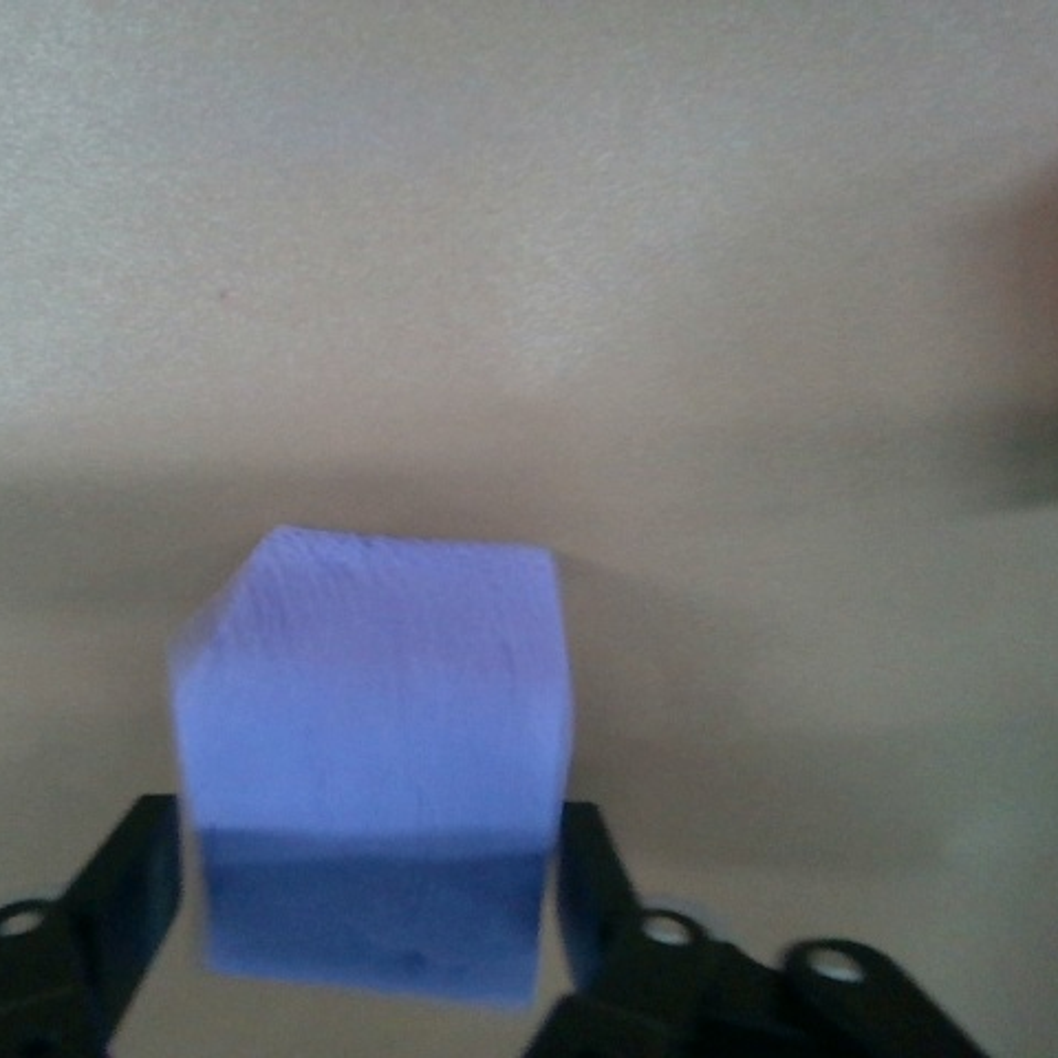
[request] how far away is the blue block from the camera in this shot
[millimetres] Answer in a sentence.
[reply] The blue block lies at roughly 133 mm from the camera.
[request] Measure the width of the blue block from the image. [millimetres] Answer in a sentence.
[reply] A gripper closing on the blue block needs an opening of about 61 mm.
